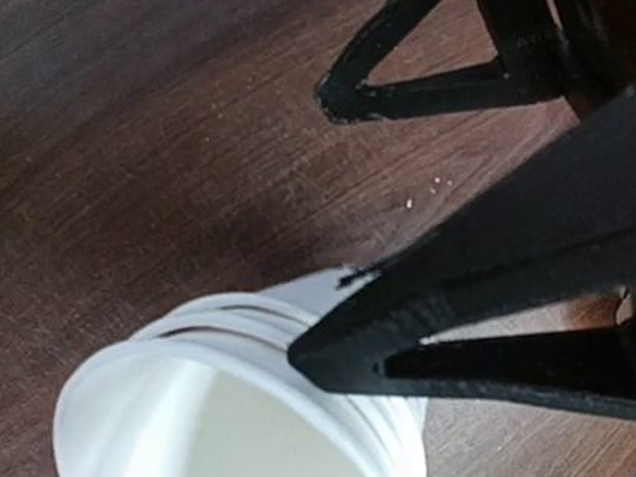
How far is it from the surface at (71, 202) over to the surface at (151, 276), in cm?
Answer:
~5.8 cm
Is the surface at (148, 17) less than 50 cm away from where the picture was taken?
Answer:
Yes
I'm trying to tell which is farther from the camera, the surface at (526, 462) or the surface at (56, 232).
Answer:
The surface at (526, 462)
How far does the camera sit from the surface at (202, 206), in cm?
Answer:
~25.7 cm
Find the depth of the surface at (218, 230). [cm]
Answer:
~25.7 cm
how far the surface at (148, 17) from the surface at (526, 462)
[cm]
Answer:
~35.0 cm
